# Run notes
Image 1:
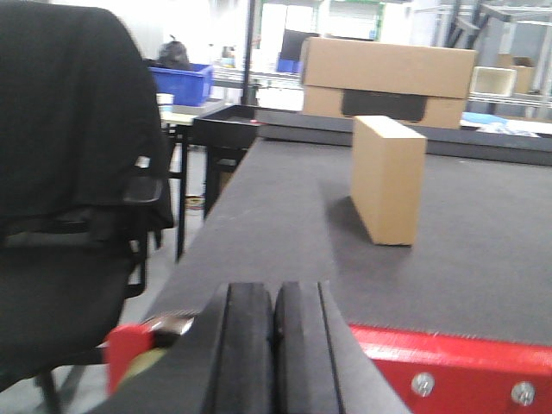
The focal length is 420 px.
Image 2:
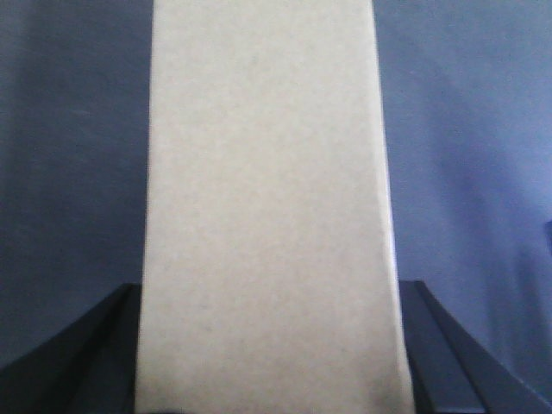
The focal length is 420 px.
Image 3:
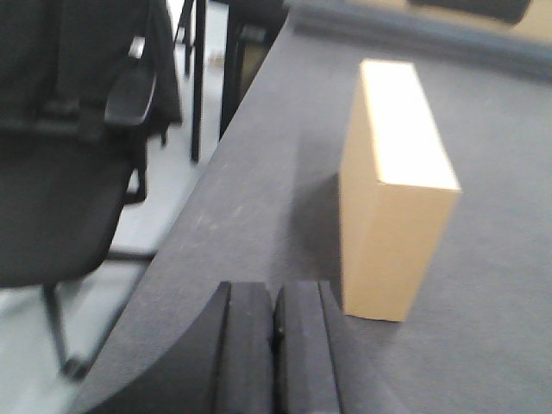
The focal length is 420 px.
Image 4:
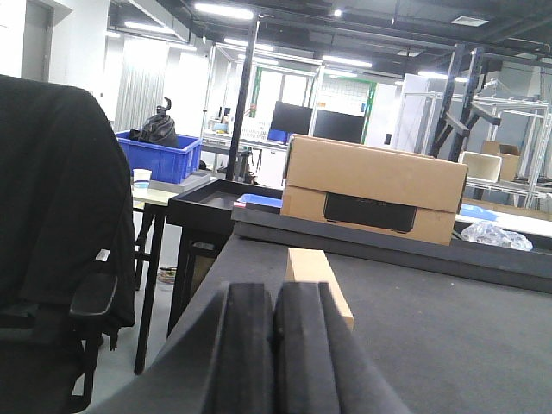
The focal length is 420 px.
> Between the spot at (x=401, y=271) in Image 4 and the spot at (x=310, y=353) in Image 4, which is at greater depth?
the spot at (x=401, y=271) in Image 4
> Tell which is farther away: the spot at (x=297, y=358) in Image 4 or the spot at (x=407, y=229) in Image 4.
the spot at (x=407, y=229) in Image 4
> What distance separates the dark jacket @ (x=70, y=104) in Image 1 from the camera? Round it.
about 115 cm
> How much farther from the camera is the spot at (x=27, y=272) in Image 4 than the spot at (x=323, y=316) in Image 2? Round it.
100 cm
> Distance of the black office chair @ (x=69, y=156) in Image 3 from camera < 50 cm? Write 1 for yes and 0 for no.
0
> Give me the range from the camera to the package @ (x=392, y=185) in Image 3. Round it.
about 31 cm
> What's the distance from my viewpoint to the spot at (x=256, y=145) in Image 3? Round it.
about 59 cm
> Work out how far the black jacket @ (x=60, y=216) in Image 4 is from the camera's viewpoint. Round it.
about 110 cm
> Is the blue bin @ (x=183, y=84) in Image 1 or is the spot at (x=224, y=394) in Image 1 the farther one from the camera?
the blue bin @ (x=183, y=84) in Image 1
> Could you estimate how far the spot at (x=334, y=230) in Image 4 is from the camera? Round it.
about 116 cm
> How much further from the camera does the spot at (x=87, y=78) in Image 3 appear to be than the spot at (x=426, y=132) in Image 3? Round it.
about 62 cm
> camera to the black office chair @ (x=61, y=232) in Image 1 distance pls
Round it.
about 126 cm
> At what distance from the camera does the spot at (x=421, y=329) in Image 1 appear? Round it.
about 41 cm
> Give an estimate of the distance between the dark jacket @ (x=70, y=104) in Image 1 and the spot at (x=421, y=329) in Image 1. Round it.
about 107 cm
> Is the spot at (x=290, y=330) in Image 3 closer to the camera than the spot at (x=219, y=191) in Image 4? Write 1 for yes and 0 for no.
1
